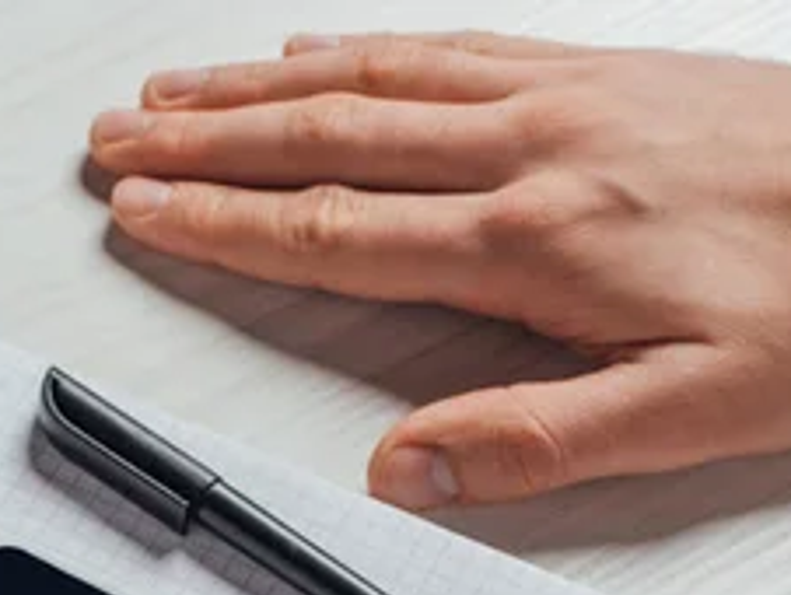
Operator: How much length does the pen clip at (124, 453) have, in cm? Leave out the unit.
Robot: 3.8
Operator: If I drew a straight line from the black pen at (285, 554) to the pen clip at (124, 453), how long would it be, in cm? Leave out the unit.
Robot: 3.8
